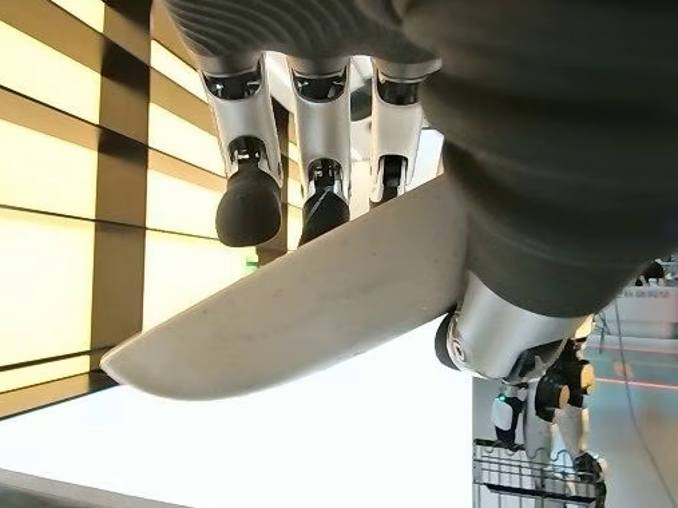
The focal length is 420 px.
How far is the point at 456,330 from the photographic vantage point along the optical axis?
4.37 inches

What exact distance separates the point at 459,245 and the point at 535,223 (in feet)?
0.120

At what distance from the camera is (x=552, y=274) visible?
0.256 feet

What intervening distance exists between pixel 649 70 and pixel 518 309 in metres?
0.052

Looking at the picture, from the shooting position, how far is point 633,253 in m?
0.066

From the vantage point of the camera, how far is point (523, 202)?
0.069 meters

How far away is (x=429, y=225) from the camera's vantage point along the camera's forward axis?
0.353ft

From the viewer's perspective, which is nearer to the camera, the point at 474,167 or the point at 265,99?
the point at 474,167

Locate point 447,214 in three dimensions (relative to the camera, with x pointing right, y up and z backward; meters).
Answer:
(0.028, 0.010, -0.108)

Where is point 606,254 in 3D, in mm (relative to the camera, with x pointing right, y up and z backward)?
(43, 0, -67)

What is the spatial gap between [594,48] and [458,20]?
0.017m

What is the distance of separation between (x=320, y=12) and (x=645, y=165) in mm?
63

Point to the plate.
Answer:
(310, 301)

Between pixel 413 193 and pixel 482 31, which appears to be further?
pixel 413 193

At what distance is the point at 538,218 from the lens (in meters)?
0.068

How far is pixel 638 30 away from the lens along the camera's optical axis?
48 millimetres

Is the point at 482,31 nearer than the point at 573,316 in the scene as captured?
Yes

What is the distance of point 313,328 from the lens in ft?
0.345
